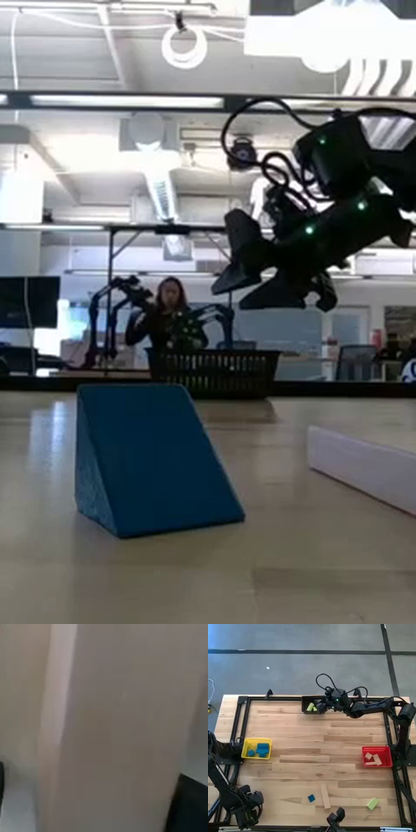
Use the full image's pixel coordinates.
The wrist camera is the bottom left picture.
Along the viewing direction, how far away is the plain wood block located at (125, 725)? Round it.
Depth: 8 centimetres.

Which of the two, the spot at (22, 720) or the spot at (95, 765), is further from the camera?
My answer is the spot at (22, 720).

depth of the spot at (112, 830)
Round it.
Roughly 9 centimetres.

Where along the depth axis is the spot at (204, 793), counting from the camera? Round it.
The camera is 9 centimetres from the spot at (204, 793).

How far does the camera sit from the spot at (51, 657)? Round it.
Around 9 centimetres.

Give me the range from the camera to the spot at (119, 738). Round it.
It's about 8 centimetres away.

